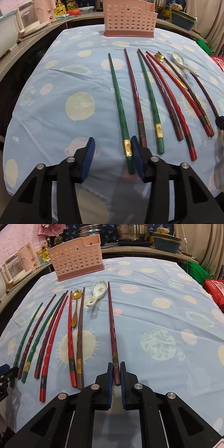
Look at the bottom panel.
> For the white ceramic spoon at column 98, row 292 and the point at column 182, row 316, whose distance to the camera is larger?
the white ceramic spoon at column 98, row 292
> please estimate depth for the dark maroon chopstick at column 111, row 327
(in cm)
16.3 centimetres
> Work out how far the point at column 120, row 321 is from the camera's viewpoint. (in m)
0.169 metres
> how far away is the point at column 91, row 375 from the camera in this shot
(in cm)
12.3 centimetres
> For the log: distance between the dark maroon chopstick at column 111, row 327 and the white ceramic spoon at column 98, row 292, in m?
0.111 metres
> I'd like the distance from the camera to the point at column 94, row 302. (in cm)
16.2 centimetres
